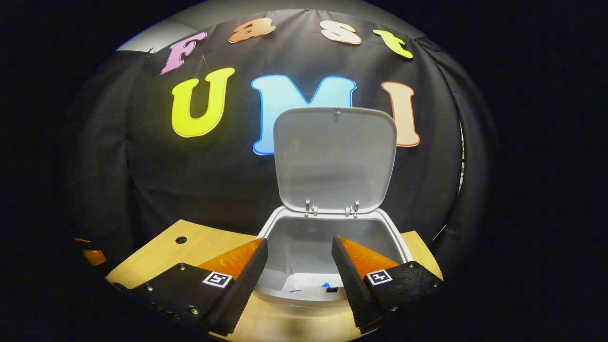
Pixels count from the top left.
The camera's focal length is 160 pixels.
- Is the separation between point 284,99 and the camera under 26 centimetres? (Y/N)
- N
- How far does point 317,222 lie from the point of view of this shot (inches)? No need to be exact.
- 10 inches or so.
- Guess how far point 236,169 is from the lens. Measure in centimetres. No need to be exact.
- That's 44 centimetres.
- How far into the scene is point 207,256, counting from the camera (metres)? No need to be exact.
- Roughly 0.35 metres from the viewpoint.
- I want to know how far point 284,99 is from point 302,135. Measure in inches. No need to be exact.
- Around 10 inches.
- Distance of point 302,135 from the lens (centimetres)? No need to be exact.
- Somewhere near 20 centimetres.
